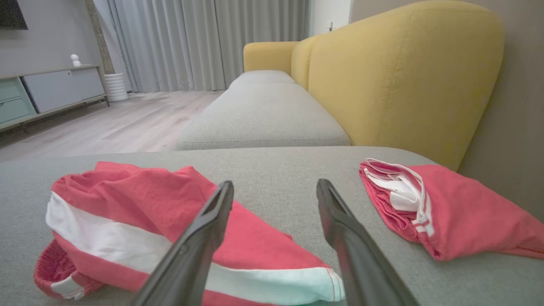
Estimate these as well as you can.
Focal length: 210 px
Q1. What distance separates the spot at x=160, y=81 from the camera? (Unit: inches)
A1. 138.2 in.

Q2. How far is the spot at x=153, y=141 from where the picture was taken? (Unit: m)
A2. About 1.542 m from the camera.

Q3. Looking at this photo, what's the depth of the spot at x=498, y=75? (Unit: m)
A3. Estimated at 0.494 m.

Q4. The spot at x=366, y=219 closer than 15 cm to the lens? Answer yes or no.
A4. No.

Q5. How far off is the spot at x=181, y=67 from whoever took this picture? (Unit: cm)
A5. 342.3 cm or so.

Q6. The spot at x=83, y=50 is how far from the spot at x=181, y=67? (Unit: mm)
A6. About 1275 mm, straight-line.

